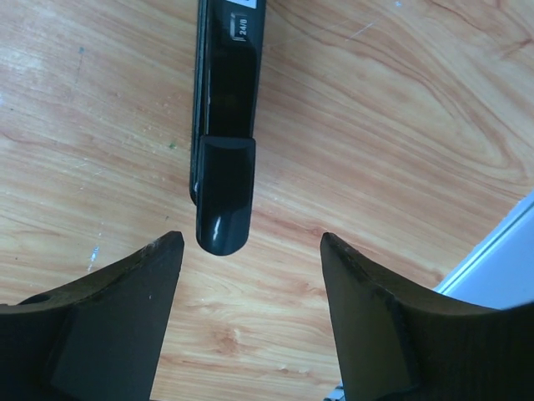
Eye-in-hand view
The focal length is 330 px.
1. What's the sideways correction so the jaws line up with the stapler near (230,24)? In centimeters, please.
0.7 to the left
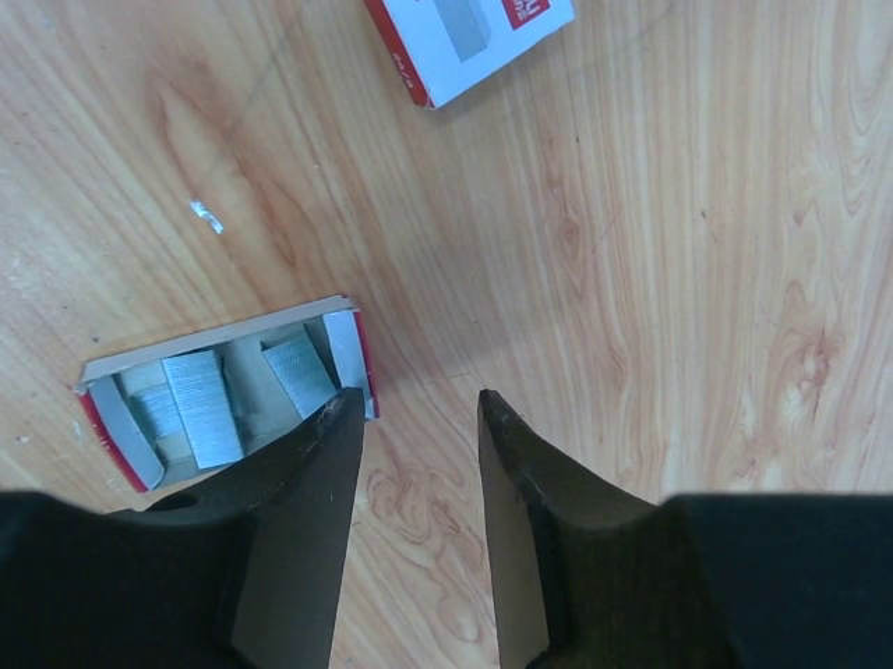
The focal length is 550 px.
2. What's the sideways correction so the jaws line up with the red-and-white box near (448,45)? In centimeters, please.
0.8 to the right
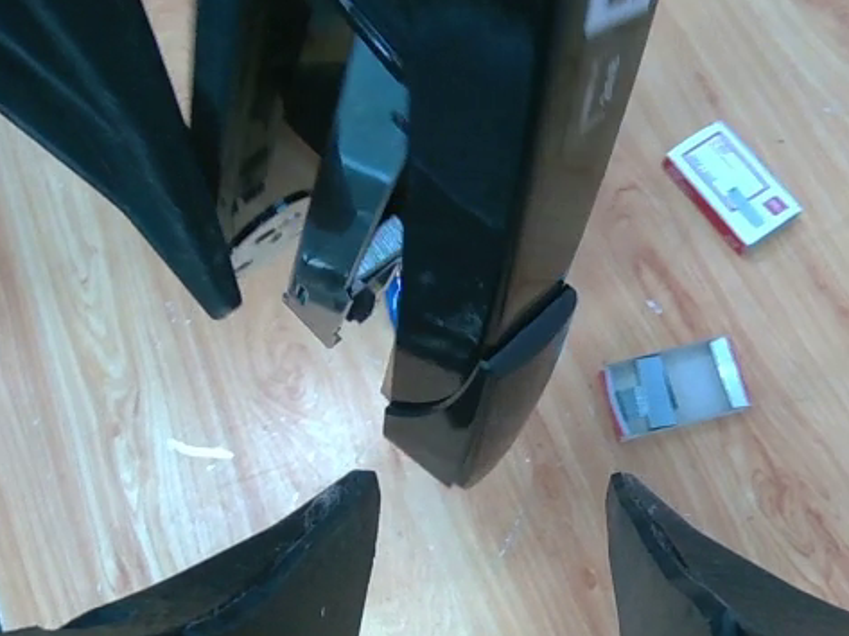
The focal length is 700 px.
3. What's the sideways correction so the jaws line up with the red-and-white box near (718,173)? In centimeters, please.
11.4 to the right
